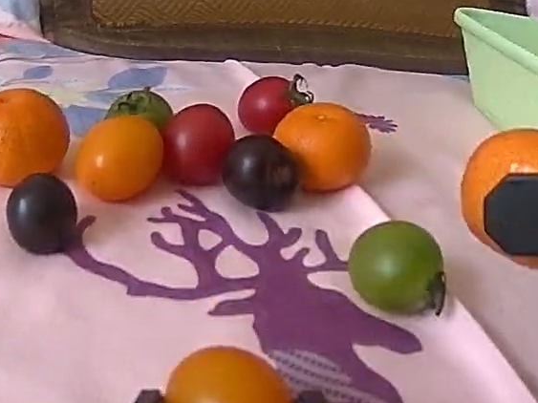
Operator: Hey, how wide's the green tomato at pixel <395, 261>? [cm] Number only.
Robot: 2.9
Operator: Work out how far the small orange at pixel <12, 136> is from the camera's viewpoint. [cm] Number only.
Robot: 24.7
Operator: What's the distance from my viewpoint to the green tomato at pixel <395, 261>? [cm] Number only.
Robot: 21.0
